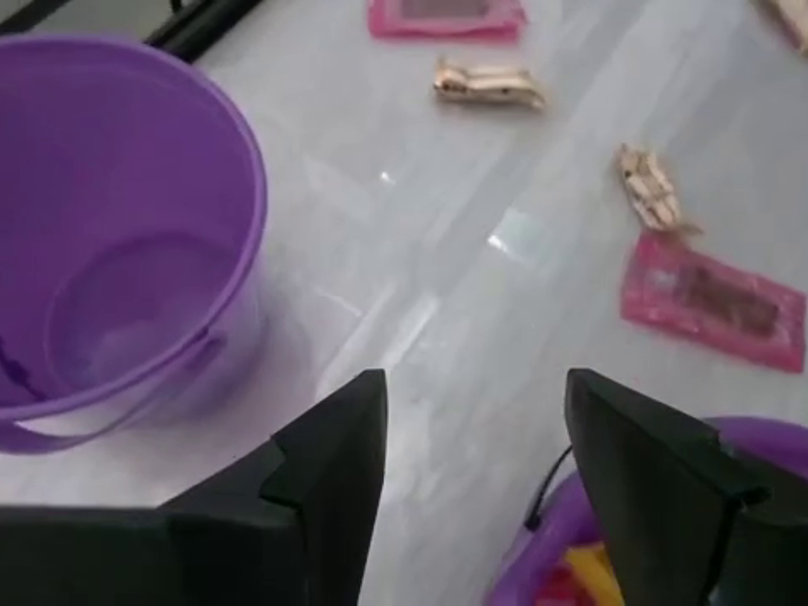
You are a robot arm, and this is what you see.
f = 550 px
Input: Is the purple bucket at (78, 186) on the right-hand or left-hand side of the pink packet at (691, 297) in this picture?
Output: left
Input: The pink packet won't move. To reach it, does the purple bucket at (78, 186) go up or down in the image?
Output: down
